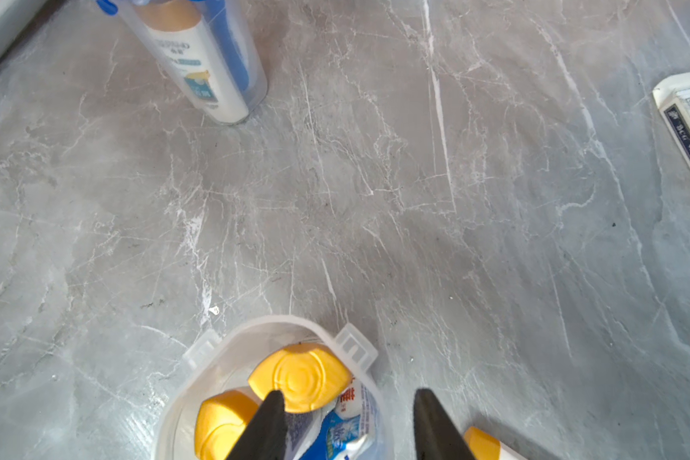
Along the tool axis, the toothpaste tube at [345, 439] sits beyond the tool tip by 31 mm.
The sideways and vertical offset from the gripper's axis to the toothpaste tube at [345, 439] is 3 mm to the left and 64 mm down.
